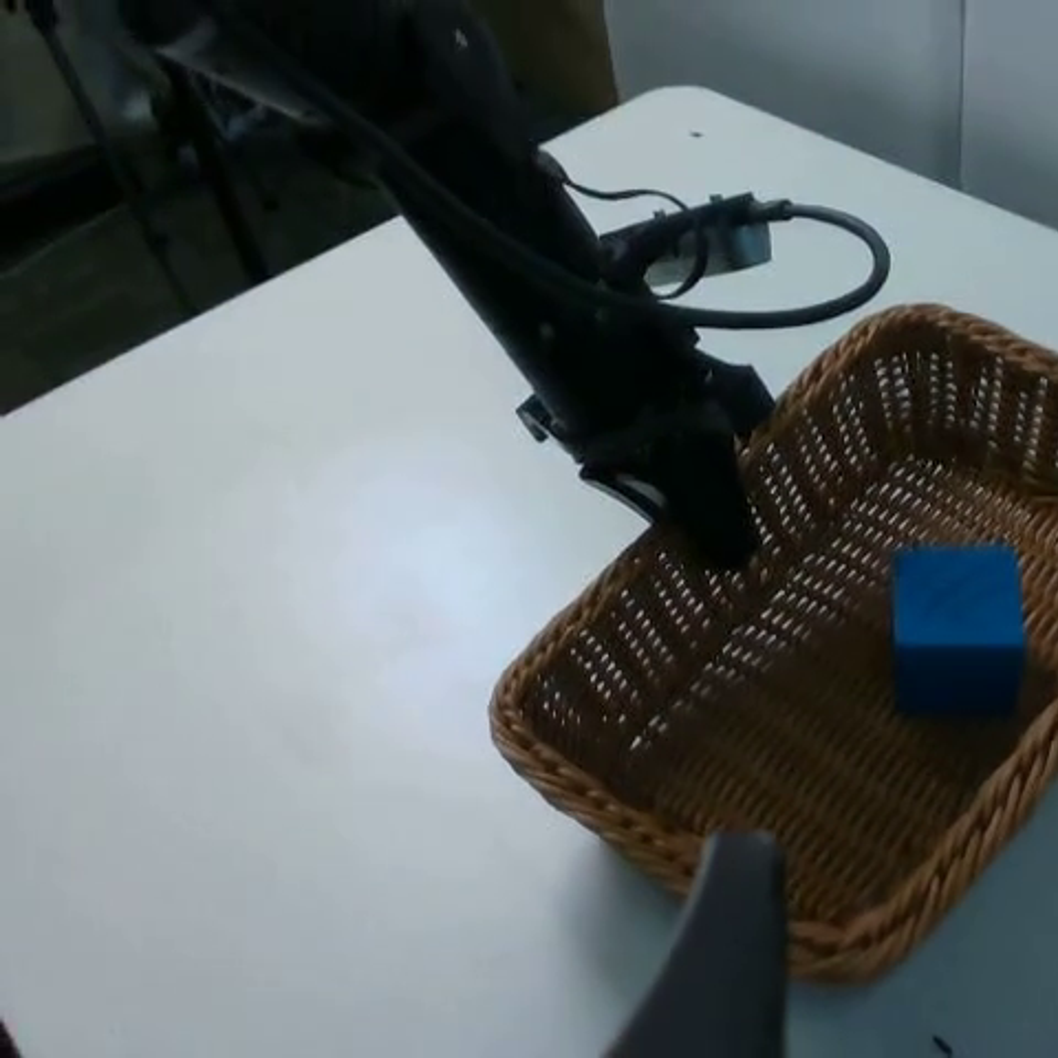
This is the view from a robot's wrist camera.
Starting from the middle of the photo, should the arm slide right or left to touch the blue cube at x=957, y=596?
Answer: right
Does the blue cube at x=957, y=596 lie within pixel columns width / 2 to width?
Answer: yes
